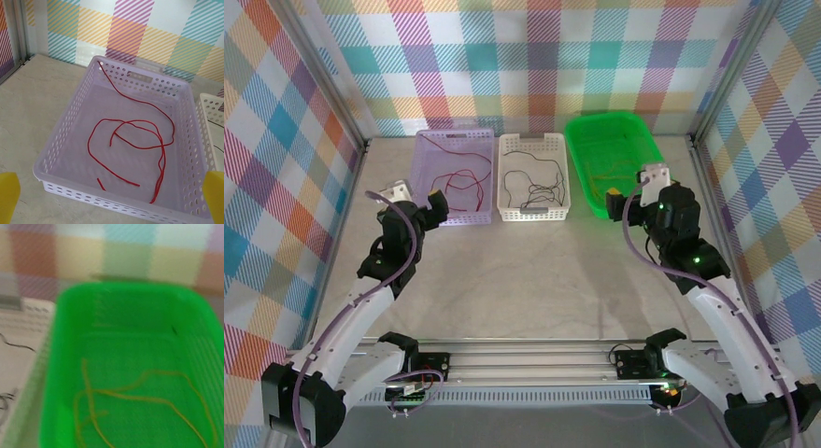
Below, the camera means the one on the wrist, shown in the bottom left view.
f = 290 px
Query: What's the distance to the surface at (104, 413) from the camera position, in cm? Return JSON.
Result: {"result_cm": 43.8}
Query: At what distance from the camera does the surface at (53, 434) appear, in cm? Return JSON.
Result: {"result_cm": 30.9}
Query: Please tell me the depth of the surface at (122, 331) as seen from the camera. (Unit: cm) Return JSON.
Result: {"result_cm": 58.5}
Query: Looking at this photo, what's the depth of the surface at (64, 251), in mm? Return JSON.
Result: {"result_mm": 551}
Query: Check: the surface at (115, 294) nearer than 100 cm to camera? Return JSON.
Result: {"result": true}
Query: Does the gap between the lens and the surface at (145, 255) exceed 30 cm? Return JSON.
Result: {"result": true}
